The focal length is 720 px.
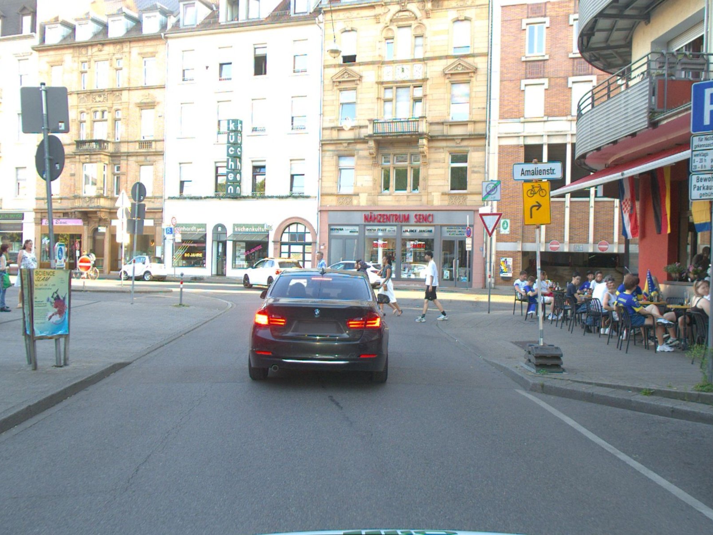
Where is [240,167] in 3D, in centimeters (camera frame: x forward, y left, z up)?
(4731, 759, 623)

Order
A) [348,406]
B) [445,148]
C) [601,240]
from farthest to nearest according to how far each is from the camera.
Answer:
[445,148] → [601,240] → [348,406]

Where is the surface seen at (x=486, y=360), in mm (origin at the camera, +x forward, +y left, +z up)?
(12237, -2222, -1509)

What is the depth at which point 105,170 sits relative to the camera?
51301mm

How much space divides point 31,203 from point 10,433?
52.8 meters

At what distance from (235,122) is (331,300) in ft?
132

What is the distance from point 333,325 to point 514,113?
3555 cm

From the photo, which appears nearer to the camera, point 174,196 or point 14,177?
point 174,196

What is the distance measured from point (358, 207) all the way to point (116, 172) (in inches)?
747

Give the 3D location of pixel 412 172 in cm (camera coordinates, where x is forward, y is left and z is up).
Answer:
(4400, -344, 553)

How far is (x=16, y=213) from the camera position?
181 feet

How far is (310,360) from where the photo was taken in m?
8.41

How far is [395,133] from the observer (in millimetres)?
42967

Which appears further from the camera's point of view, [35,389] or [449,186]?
[449,186]

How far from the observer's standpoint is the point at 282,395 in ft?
27.0

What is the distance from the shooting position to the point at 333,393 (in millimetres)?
8278

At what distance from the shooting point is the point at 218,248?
49.2 m

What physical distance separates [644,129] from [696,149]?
5477 mm

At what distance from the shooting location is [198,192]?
49087 mm

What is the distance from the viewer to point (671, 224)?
602 inches

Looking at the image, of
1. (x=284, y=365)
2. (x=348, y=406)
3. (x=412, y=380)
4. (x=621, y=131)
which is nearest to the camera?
(x=348, y=406)

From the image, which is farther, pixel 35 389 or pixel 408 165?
pixel 408 165

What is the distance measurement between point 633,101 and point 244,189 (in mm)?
36296
